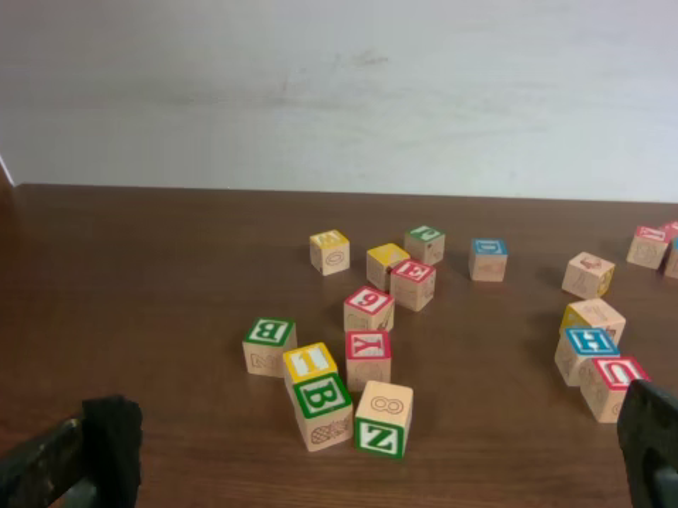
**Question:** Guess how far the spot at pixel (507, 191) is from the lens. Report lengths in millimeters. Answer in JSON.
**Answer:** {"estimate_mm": 603}

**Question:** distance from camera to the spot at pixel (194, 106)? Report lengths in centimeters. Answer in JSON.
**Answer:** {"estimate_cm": 59.8}

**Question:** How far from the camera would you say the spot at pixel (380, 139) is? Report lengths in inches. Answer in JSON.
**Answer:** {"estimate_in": 23.2}

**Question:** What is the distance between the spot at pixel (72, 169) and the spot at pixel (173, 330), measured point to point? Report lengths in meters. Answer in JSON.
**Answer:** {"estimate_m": 0.412}

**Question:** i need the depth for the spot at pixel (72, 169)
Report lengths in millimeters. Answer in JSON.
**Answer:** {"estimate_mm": 670}

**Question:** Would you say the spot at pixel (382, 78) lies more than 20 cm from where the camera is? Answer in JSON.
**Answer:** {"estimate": true}

